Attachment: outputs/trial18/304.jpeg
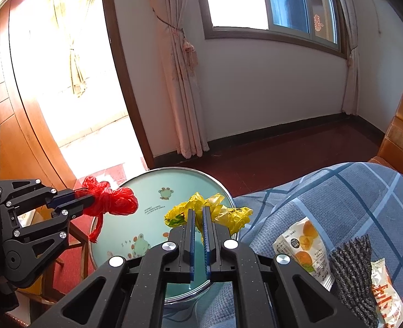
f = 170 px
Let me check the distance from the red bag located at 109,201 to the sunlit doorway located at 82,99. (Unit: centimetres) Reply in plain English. Measured point to point, the red bag located at 109,201 and the sunlit doorway located at 82,99 are 265.8 cm apart.
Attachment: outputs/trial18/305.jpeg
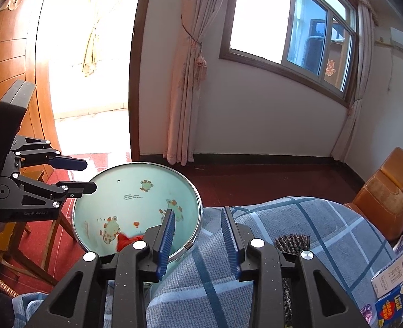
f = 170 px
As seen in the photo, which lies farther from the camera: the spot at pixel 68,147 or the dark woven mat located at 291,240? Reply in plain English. Between the dark woven mat located at 291,240 and the spot at pixel 68,147, the one that lies farther from the camera is the spot at pixel 68,147.
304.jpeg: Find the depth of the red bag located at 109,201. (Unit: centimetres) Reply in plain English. From the lens, the red bag located at 109,201 is about 18.7 cm away.
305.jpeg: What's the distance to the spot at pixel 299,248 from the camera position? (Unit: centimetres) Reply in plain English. In camera coordinates, the spot at pixel 299,248 has a depth of 16.8 cm.
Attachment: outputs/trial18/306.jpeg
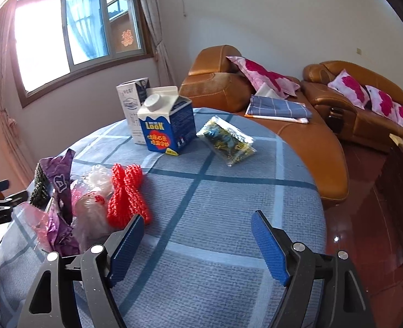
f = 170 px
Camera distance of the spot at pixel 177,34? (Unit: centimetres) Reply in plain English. The distance from the camera to the spot at pixel 177,34 is 197.4 cm.
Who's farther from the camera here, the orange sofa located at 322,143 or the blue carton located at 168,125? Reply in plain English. Of the orange sofa located at 322,143 and the blue carton located at 168,125, the one sitting further away is the orange sofa.
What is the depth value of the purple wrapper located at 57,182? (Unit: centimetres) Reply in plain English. The distance from the camera to the purple wrapper located at 57,182 is 15.1 cm.
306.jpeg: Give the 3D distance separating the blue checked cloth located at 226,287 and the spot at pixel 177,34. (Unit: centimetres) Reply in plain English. The Euclidean distance from the blue checked cloth located at 226,287 to the spot at pixel 177,34 measures 276.8 cm.
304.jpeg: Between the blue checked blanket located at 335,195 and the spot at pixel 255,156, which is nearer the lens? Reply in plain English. Out of the spot at pixel 255,156 and the blue checked blanket located at 335,195, closest to the camera is the blue checked blanket located at 335,195.
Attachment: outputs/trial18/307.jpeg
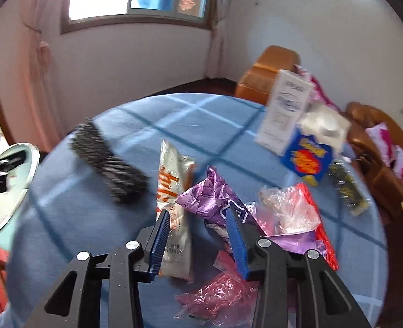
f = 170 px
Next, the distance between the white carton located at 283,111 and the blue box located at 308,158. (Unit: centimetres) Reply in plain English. The white carton located at 283,111 and the blue box located at 308,158 sit about 7.7 cm from each other.
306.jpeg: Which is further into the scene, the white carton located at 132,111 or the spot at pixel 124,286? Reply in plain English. Of the white carton located at 132,111 and the spot at pixel 124,286, the more distant from the viewpoint is the white carton located at 132,111.
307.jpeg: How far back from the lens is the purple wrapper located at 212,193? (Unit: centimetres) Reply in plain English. From the lens, the purple wrapper located at 212,193 is about 12.2 cm away.
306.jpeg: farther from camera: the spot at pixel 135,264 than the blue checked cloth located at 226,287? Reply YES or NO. YES.
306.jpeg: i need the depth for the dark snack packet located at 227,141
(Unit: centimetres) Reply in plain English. From the lens, the dark snack packet located at 227,141 is about 26.4 cm away.
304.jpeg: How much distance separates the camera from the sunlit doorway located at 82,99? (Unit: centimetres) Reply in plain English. The sunlit doorway located at 82,99 sits 197.4 cm from the camera.
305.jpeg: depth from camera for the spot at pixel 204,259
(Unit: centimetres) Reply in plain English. From the lens, the spot at pixel 204,259 is about 17.8 cm away.
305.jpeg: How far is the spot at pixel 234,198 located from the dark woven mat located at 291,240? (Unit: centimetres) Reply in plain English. The distance separating the spot at pixel 234,198 and the dark woven mat located at 291,240 is roughly 101.9 cm.
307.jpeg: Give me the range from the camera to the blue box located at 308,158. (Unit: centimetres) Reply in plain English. The estimated depth of the blue box located at 308,158 from the camera is 21.3 cm.
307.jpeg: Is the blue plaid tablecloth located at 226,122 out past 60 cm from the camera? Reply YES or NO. NO.
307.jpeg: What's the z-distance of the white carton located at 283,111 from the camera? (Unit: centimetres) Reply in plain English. The camera's distance to the white carton located at 283,111 comes out to 22.1 cm.
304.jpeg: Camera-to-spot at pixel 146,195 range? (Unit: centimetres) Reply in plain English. The depth at the spot at pixel 146,195 is 31.1 cm.
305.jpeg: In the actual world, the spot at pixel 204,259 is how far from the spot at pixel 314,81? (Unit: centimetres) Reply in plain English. The segment joining the spot at pixel 204,259 and the spot at pixel 314,81 has a length of 182.8 cm.
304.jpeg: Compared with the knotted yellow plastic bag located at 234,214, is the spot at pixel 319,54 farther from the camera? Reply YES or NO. YES.
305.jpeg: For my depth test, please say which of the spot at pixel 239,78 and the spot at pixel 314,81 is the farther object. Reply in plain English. Checking the spot at pixel 239,78 against the spot at pixel 314,81, the farther from the camera turns out to be the spot at pixel 314,81.
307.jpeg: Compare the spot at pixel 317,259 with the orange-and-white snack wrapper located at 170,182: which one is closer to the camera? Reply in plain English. From the camera's viewpoint, the closer of the spot at pixel 317,259 and the orange-and-white snack wrapper located at 170,182 is the spot at pixel 317,259.
